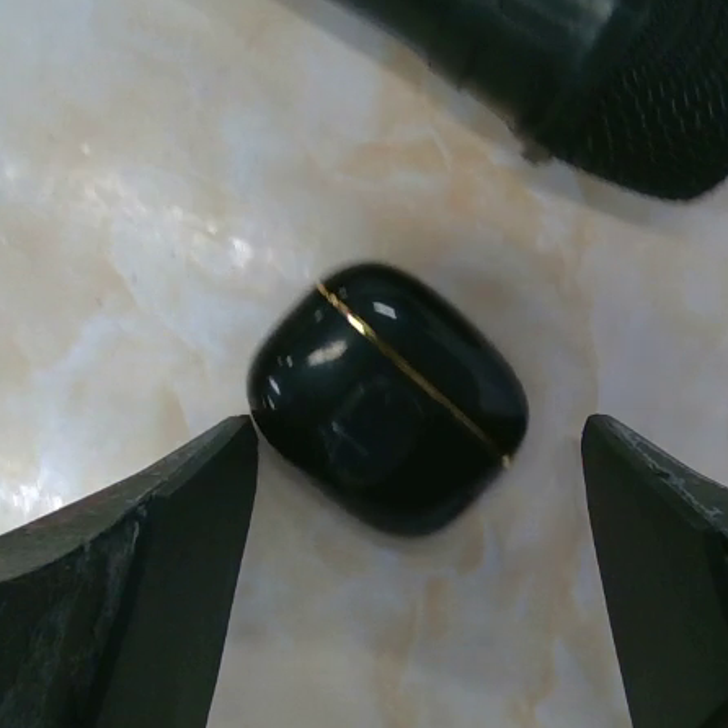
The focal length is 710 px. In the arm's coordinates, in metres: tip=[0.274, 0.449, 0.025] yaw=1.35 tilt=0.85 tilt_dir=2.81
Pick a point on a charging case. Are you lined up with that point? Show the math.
Charging case: pixel (386, 397)
Where the gripper would land, going straight down: (419, 438)
Gap right in the picture: about -0.008 m
Gap up in the picture: about 0.009 m
Picture right, in the arm's axes = (cos(yaw), sin(yaw)) = (cos(1.35), sin(1.35)) = (0.219, 0.976)
Picture up, in the arm's axes = (-sin(yaw), cos(yaw)) = (-0.976, 0.219)
Move = gap right * picture right + gap up * picture up = -0.008 * (0.219, 0.976) + 0.009 * (-0.976, 0.219) = (-0.011, -0.006) m
Target = tip + move = (0.274, 0.449) + (-0.011, -0.006) = (0.263, 0.443) m
Length of the move = sqrt((-0.011)^2 + (-0.006)^2) = 0.013 m
Lined up (within 0.02 m)? 0.013 < 0.02, so yes
